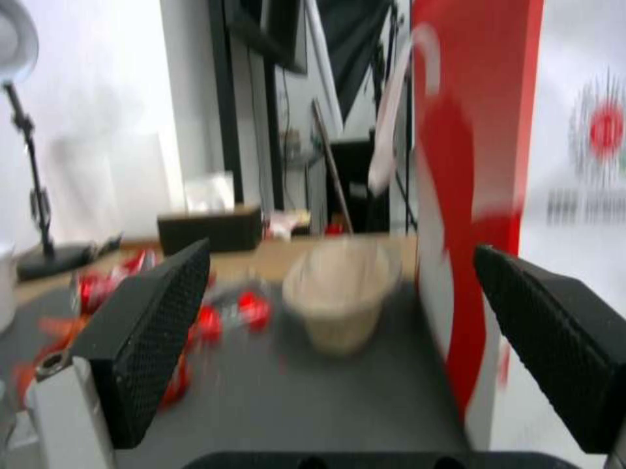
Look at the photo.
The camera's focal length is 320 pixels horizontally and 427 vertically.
<question>What's the distance from my viewpoint to the spot at (504, 313)? I need it in cm. Digits only.</question>
<answer>10</answer>
<question>How far is the red-and-white takeout bag at (476, 163) to the spot at (448, 70)? I need it in cm. Digits only.</question>
<answer>6</answer>
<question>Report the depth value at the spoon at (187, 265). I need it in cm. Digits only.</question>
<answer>not in view</answer>
<question>Find the distance between the spot at (152, 229) and the camera. I need it in cm. Digits only.</question>
<answer>84</answer>
